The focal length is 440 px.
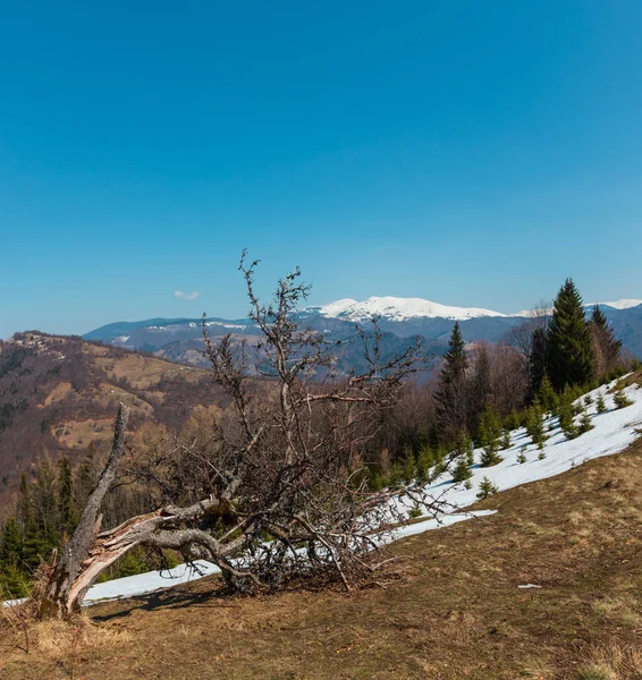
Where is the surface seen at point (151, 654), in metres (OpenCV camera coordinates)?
(-1.80, 3.34, 4.67)

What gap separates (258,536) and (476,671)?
4.37 metres

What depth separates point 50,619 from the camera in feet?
16.5

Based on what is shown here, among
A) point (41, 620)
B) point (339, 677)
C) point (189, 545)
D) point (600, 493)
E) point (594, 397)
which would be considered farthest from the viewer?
point (594, 397)

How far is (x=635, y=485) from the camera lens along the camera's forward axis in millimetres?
10742

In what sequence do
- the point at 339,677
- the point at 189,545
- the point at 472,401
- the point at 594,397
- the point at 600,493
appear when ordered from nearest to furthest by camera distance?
1. the point at 339,677
2. the point at 189,545
3. the point at 600,493
4. the point at 594,397
5. the point at 472,401

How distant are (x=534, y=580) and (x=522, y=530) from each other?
2748mm

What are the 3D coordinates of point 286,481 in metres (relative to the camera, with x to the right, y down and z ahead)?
(-0.55, 2.25, 7.01)

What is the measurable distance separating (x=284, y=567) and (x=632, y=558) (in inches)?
223

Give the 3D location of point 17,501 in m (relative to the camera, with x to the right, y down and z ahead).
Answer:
(-41.69, 22.21, 60.56)

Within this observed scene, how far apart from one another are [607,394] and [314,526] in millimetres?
23379

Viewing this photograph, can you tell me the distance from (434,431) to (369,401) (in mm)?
42822

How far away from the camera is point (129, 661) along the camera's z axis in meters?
4.47

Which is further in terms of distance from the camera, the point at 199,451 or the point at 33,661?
the point at 199,451

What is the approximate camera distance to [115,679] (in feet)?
13.2

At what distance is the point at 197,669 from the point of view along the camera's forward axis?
426 cm

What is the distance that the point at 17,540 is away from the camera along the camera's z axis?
132 feet

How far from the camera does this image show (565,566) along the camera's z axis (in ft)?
23.9

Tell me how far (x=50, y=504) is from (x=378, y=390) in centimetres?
6241

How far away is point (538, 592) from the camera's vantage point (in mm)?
6066

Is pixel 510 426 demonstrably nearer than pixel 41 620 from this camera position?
No

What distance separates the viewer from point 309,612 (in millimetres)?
6051
